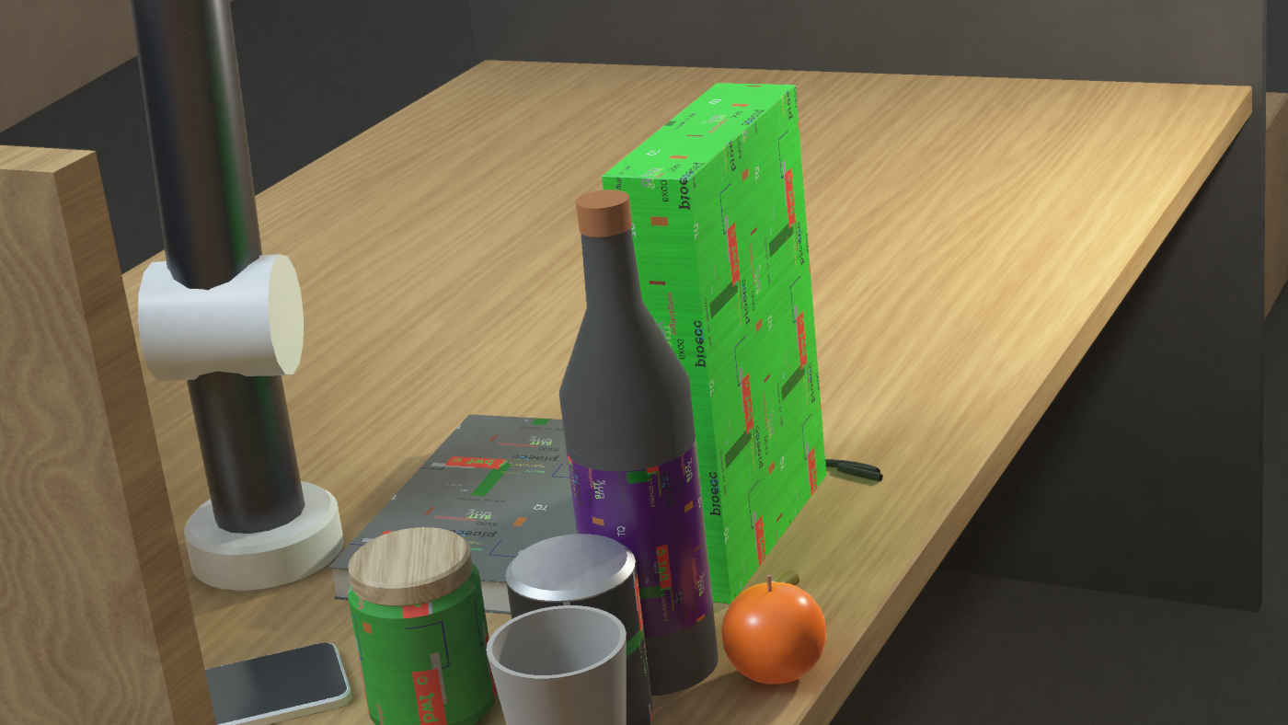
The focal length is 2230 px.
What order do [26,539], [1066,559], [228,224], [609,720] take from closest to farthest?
[26,539], [609,720], [228,224], [1066,559]

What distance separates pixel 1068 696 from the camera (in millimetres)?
2401

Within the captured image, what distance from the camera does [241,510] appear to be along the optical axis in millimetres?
1497

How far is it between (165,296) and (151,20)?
0.580 ft

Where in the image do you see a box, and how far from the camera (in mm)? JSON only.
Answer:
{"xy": [734, 308], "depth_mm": 1387}

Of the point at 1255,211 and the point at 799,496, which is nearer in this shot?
the point at 799,496

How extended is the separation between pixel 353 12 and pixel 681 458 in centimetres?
441.5

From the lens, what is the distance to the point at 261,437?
1.48 meters

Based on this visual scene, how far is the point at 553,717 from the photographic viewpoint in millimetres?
1167

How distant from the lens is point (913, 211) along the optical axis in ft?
6.71

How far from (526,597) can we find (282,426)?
322 mm

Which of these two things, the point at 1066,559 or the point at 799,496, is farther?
the point at 1066,559

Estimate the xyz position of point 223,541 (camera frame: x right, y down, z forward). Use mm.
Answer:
(-282, 120, 1497)

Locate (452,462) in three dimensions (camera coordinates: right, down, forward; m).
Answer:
(-0.137, 0.072, 1.599)

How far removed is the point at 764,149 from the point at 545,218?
2.413 feet

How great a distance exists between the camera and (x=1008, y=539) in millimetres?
2623

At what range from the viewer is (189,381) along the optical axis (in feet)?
4.83

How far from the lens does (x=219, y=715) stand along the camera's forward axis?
1345 mm
